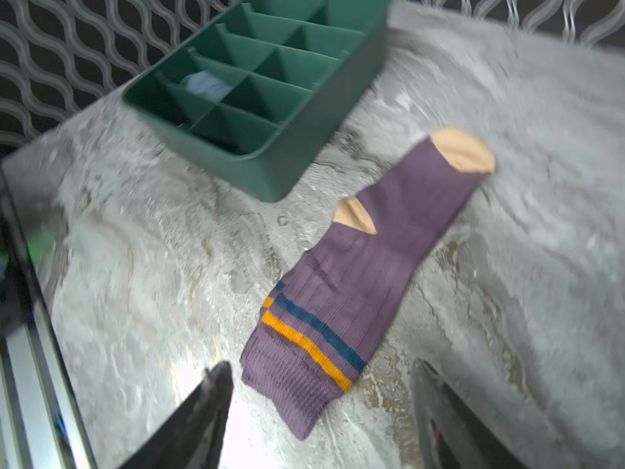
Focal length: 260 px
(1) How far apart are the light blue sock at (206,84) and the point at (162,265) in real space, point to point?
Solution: 23.1 centimeters
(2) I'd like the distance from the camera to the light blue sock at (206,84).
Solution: 35.8 centimeters
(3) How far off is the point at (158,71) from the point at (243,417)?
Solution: 39.3 centimeters
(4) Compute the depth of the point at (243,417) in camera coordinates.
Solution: 22.0 centimeters
